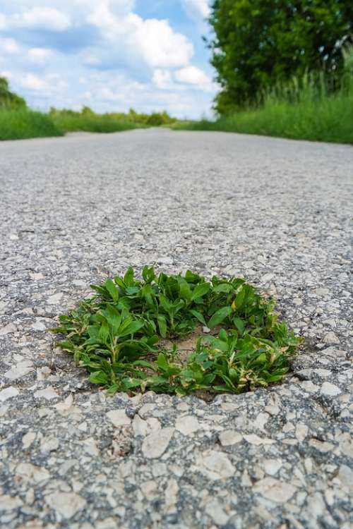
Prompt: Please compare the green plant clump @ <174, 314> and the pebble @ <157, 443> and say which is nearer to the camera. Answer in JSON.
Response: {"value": "pebble"}

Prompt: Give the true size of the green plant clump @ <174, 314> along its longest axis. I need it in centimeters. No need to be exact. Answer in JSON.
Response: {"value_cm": 20}

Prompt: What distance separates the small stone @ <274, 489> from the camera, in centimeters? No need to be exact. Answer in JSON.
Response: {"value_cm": 39}

